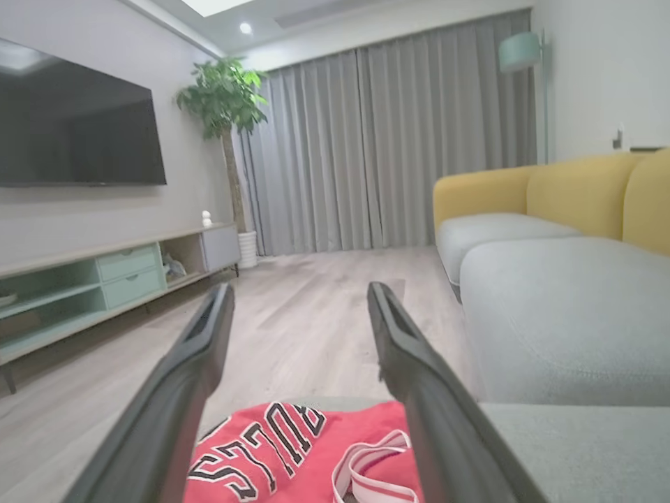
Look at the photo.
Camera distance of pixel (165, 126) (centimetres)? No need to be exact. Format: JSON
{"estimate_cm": 269}
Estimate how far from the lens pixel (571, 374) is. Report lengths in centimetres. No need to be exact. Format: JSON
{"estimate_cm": 54}
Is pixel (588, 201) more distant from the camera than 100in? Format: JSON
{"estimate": false}
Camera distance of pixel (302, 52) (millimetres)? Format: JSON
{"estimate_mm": 3570}
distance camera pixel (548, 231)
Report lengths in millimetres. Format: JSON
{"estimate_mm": 1673}
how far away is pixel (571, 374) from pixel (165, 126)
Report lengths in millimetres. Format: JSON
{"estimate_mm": 3021}
